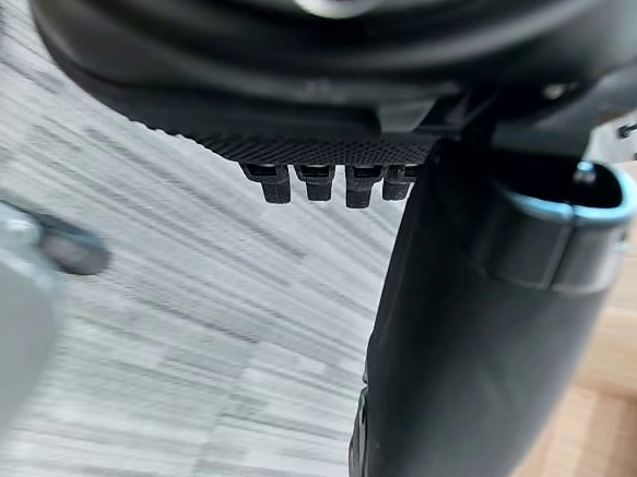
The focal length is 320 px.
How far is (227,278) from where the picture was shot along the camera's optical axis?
0.63 metres

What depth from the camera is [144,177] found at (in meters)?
0.56

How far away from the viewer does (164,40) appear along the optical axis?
4.5 cm

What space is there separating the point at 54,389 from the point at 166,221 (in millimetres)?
303

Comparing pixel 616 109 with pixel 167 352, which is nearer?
pixel 616 109

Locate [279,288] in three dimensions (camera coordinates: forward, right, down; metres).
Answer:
(0.685, -0.082, 0.105)

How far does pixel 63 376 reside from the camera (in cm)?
51.3

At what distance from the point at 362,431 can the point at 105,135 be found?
1.978 ft

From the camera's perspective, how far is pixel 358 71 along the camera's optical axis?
0.152ft

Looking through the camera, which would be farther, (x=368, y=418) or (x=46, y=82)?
(x=46, y=82)

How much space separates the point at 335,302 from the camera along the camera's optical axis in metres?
0.76

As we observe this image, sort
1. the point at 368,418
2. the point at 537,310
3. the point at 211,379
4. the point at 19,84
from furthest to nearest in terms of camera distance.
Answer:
the point at 211,379, the point at 19,84, the point at 368,418, the point at 537,310

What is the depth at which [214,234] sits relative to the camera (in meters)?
0.61

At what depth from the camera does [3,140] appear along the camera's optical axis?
47.5cm

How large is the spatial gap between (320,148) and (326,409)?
0.81 m

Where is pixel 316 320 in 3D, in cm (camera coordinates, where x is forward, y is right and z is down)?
(73.6, -0.4, 18.7)

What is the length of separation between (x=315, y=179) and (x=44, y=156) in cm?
53.8

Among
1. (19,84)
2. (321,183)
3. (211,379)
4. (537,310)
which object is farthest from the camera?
(211,379)

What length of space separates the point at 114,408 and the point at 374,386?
2.122ft

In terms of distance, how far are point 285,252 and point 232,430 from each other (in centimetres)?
37.5

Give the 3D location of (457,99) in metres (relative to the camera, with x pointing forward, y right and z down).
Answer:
(0.049, 0.021, -0.021)

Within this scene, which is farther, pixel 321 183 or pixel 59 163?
pixel 59 163

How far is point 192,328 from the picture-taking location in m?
0.60
